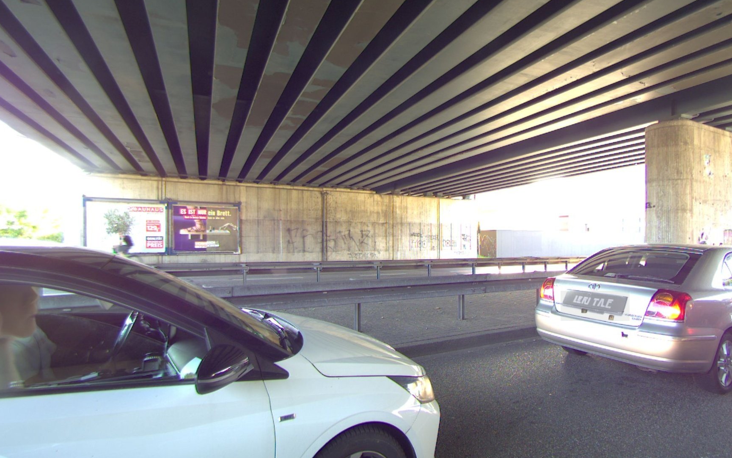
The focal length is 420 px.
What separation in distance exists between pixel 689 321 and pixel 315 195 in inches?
965

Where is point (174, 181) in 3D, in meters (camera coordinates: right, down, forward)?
(-10.62, -2.53, 23.27)

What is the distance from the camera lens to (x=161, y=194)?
75.5ft

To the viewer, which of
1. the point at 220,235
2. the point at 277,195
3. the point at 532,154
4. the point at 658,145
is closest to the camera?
the point at 658,145

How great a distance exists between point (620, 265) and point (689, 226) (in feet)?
33.7

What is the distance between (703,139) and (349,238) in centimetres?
1988

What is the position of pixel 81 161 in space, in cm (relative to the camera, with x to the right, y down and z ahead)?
(-1400, -321, 2077)

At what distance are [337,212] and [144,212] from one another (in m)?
11.5

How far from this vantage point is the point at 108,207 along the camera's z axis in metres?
21.7

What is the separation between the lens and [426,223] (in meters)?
32.0

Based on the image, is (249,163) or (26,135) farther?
(249,163)

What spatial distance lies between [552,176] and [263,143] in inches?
717

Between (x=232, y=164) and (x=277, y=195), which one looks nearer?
(x=232, y=164)

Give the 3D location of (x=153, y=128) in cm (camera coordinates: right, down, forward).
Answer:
(-733, -333, 1456)

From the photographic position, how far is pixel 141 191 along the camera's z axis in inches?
886

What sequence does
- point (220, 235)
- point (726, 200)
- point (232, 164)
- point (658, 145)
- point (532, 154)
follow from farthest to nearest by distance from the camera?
point (220, 235) > point (232, 164) > point (532, 154) > point (726, 200) > point (658, 145)

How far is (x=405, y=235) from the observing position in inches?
1220

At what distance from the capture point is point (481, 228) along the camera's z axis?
125 ft

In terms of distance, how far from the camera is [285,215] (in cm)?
2640

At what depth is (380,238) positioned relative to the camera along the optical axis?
29.9 metres

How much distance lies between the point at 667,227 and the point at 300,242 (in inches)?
777

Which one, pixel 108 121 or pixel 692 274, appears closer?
pixel 692 274

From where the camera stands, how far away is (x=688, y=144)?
1211 cm
